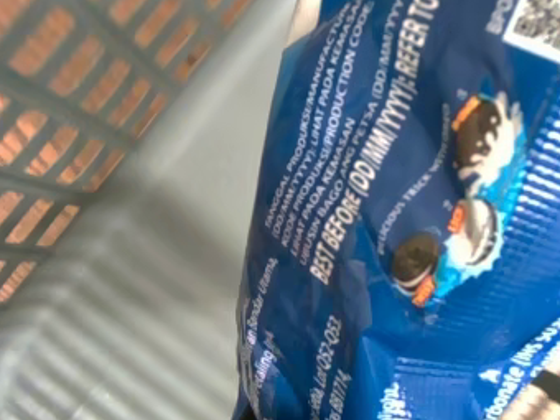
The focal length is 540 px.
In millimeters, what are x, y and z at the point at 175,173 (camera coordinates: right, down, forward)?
(-57, -20, 309)

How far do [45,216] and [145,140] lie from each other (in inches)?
2.46

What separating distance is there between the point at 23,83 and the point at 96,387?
0.179m

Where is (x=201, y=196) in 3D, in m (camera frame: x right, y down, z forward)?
(-0.042, -0.007, 0.308)

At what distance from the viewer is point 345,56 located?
6.4 cm

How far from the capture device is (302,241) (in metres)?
0.065

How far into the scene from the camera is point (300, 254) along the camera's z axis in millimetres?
65

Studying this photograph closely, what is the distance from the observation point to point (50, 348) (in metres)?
0.310

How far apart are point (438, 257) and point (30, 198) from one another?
23.7 centimetres

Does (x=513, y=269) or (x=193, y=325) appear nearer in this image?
(x=513, y=269)

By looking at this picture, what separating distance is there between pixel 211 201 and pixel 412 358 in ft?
0.849

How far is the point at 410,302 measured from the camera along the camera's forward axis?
53mm

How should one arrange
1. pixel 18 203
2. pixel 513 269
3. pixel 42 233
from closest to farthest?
pixel 513 269
pixel 18 203
pixel 42 233

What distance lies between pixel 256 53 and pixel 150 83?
0.068 meters

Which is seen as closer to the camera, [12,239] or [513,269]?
[513,269]

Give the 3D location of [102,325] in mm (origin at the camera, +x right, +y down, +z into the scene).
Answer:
(-97, 64, 309)

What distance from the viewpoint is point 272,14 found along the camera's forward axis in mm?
303

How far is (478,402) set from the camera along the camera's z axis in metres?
0.055

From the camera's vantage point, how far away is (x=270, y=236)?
7.0 centimetres

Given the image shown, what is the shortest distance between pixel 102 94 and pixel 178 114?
62 millimetres

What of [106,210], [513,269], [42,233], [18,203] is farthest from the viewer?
[106,210]

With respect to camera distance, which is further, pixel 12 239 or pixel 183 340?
pixel 183 340

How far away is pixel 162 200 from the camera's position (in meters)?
0.309
